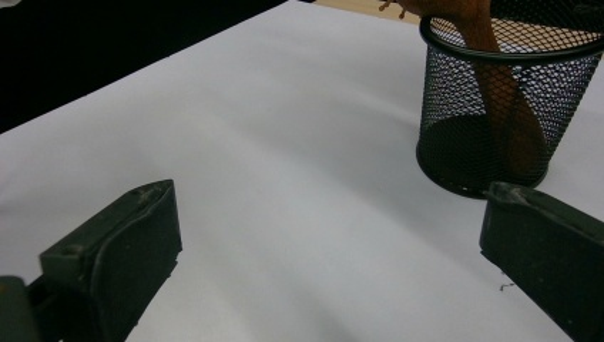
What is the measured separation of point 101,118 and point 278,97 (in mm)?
218

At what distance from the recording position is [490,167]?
7.32 inches

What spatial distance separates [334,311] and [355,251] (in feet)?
0.125

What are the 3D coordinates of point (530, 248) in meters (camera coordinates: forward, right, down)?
(0.070, 0.052, 0.018)

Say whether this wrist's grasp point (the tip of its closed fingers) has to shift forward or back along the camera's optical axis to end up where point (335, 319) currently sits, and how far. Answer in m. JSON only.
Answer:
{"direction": "forward", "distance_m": 0.051}

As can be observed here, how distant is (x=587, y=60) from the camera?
13.7 centimetres

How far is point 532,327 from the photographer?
0.472 ft

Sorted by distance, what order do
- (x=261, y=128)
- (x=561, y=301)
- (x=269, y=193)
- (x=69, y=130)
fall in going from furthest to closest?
(x=69, y=130) → (x=261, y=128) → (x=269, y=193) → (x=561, y=301)

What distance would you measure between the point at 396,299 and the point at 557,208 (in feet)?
0.376

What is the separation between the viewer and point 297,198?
226 millimetres

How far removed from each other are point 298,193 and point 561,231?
0.176 meters

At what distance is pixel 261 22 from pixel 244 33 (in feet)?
0.145

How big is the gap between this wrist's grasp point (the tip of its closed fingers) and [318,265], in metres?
0.090

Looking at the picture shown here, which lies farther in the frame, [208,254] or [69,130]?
[69,130]

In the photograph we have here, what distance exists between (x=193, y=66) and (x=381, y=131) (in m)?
0.294

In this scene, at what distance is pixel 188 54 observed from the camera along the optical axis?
0.458 metres

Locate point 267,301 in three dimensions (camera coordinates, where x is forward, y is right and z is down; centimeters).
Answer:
(17.7, -2.0, 7.5)

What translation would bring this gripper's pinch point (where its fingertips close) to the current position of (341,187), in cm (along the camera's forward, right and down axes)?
(11.4, 2.0, 0.6)

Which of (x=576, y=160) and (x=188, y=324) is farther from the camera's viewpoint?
(x=576, y=160)

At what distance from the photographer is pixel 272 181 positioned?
24.3cm

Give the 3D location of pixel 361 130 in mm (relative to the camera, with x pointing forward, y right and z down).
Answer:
(266, 51, -34)

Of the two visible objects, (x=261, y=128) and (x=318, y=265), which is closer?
(x=318, y=265)

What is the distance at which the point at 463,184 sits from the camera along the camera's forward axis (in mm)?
199

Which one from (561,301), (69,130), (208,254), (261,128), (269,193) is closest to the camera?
(561,301)

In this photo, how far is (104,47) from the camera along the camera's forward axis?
1.866 feet

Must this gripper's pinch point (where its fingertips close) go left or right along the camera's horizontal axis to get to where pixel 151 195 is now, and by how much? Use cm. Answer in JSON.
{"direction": "left", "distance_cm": 4.4}

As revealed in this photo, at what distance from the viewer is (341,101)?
0.990 ft
